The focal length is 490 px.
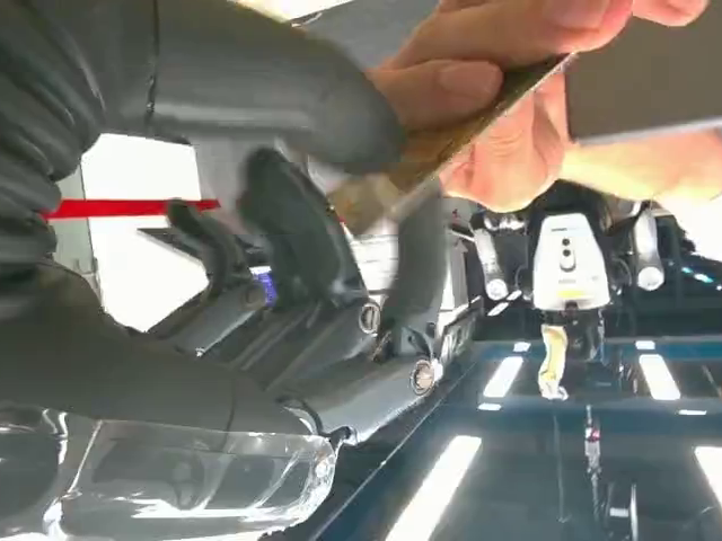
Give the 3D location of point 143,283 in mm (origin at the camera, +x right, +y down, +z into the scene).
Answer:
(-1521, 92, 3516)

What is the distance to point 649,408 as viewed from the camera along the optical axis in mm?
3996

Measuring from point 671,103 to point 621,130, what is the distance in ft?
0.06

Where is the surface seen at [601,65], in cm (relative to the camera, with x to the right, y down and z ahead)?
(8.9, -7.6, 17.5)

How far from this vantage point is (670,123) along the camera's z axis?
6.46 inches

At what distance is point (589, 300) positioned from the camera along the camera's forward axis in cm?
186.8

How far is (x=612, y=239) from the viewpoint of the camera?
1.88 metres

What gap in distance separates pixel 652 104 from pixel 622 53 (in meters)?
0.02

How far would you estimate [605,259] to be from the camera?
6.008ft

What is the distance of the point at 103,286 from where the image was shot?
320.7 centimetres

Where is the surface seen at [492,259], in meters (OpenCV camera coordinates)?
(0.561, -0.046, 2.050)

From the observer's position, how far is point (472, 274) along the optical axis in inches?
303.57

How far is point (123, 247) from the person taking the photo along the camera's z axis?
11.074 ft

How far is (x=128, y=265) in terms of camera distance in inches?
133.49

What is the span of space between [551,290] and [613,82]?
186.6cm
